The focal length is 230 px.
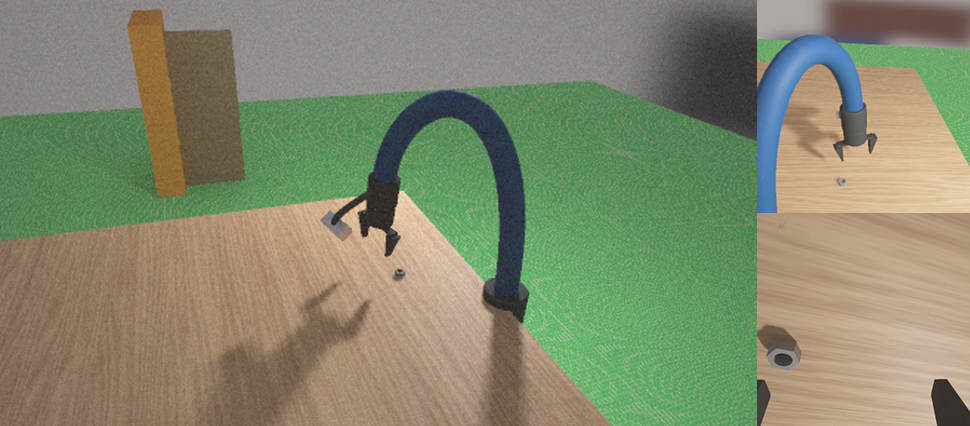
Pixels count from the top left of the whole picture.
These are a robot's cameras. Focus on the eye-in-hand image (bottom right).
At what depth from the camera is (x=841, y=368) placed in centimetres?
18.8

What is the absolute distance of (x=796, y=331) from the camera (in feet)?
0.534

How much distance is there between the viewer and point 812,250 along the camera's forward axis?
0.129m

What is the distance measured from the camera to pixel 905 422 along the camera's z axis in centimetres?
24.4

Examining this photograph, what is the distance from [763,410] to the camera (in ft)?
0.344

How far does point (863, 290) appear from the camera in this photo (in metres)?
0.146

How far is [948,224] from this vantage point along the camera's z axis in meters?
0.124

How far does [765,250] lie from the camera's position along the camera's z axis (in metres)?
0.127

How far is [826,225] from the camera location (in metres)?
0.121
